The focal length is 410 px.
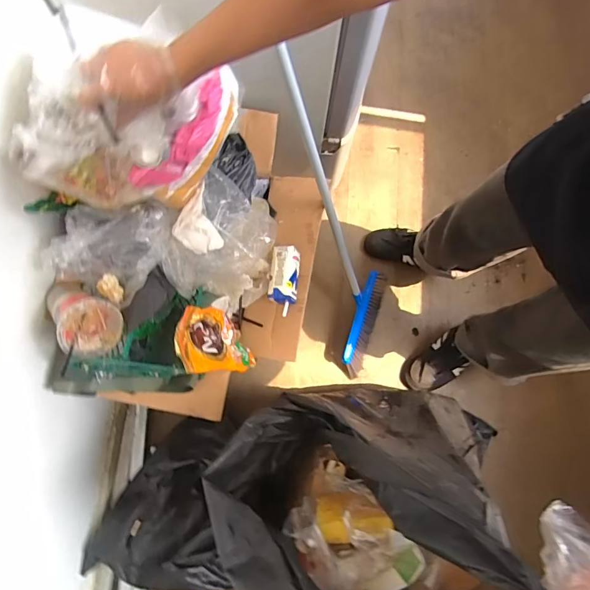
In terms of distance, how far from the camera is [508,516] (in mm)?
1036

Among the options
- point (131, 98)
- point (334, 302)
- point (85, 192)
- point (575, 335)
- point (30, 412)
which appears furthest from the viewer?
point (334, 302)

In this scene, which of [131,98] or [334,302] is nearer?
[131,98]

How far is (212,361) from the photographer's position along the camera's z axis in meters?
0.68

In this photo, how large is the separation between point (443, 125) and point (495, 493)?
3.525 ft

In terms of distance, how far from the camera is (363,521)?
22.14 inches

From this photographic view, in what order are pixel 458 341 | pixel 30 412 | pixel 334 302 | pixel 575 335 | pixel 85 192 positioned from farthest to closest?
pixel 334 302, pixel 458 341, pixel 30 412, pixel 575 335, pixel 85 192

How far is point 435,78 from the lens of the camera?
1307 mm

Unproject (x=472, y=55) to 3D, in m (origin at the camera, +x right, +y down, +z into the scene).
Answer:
(0.564, -0.762, 1.296)

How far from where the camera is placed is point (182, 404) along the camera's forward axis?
0.80 meters

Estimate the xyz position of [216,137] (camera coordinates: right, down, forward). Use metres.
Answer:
(-0.118, -0.235, 0.604)

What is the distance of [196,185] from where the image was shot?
0.64 metres

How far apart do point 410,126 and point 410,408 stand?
0.89 meters

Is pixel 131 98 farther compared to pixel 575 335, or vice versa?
pixel 575 335

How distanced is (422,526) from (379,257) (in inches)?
32.23

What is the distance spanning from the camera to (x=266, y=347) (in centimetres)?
79.1

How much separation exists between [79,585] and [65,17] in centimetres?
114.5

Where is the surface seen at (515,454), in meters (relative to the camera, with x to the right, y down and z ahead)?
(0.574, 0.415, 1.109)

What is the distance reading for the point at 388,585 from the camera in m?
0.57

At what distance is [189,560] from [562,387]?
40.27 inches

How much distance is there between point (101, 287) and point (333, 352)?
661 millimetres

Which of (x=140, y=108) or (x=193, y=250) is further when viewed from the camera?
(x=193, y=250)

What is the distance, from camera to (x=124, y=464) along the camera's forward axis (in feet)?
3.52
